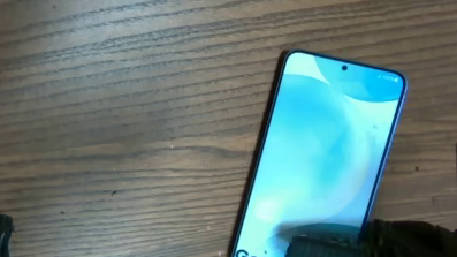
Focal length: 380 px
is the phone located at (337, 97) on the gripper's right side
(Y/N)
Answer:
Y
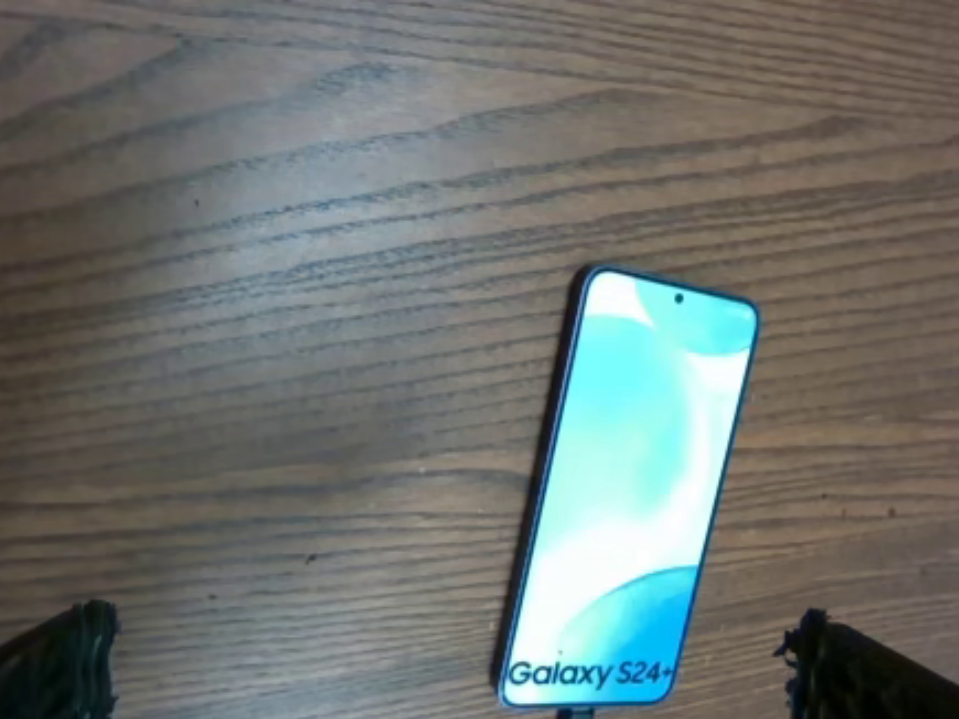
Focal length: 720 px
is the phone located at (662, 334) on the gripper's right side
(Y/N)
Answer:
Y
